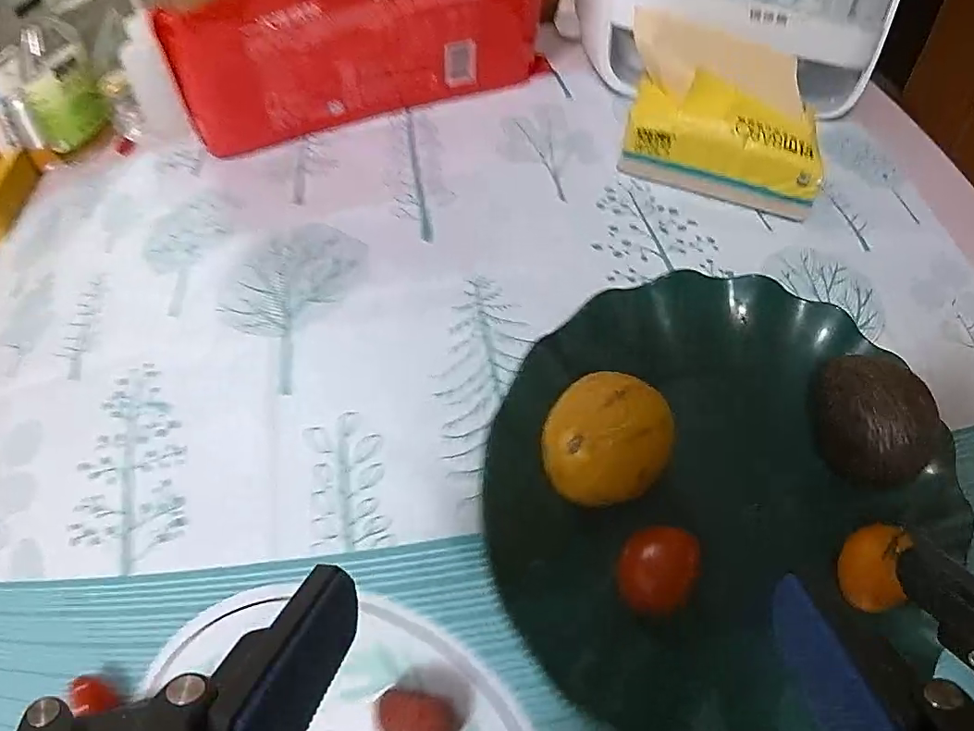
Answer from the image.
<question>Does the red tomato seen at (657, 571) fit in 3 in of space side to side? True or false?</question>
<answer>True</answer>
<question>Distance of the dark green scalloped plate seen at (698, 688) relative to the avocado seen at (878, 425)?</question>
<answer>13.6 cm</answer>
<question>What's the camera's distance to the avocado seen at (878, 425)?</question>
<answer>22.2 cm</answer>
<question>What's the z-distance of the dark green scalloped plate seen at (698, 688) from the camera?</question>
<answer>20.5 cm</answer>
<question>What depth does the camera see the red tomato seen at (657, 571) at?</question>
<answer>20.9 cm</answer>
